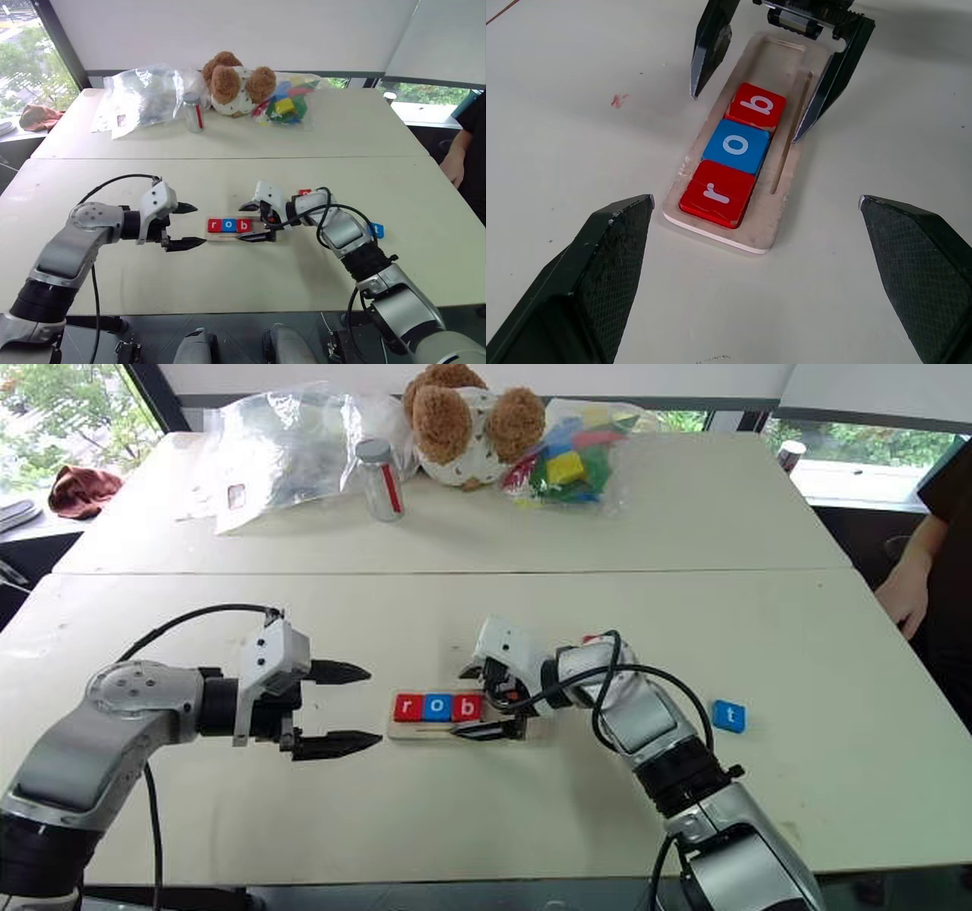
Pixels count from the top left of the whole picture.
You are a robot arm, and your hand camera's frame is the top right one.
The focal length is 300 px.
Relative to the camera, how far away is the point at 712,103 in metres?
0.198

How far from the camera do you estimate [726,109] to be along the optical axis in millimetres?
186

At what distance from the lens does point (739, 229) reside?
0.149 meters

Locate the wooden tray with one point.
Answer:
[786, 163]

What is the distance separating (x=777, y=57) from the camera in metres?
0.221

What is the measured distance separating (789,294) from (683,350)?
54mm

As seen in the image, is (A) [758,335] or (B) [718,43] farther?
(B) [718,43]

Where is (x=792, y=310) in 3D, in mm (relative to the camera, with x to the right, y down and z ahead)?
(29, 60, 140)

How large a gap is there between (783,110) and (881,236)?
119mm

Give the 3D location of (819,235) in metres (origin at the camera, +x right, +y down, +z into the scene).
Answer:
(0.048, 0.028, 0.159)

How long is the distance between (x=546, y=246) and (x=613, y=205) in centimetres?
8.8

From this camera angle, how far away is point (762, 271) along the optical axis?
0.481ft

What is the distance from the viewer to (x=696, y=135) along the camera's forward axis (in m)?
0.185

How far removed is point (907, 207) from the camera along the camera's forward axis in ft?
0.270

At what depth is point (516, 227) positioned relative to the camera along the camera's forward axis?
14.7cm

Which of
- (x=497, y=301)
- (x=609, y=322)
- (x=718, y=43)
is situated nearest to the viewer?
(x=609, y=322)

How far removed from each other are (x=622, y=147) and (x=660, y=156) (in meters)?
0.023

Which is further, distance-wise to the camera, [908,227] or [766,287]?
[766,287]
